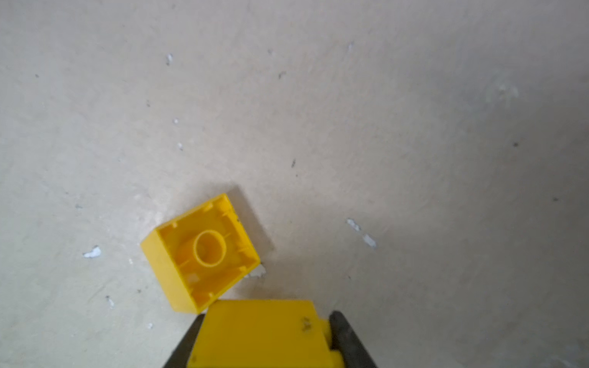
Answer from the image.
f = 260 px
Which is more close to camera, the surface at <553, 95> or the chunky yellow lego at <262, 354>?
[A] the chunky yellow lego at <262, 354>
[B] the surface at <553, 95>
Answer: [A] the chunky yellow lego at <262, 354>
